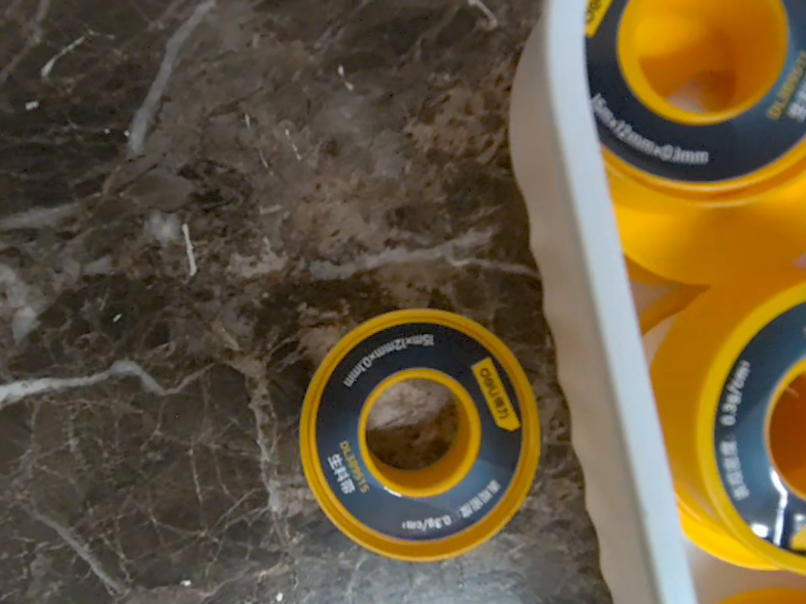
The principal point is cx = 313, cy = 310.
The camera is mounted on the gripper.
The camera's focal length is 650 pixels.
Compute the position of the sealing tape spool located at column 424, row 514 relative to the camera in centimeters. Axis convention: x right, y down, z forward. Answer: (2.7, 4.4, 15.6)
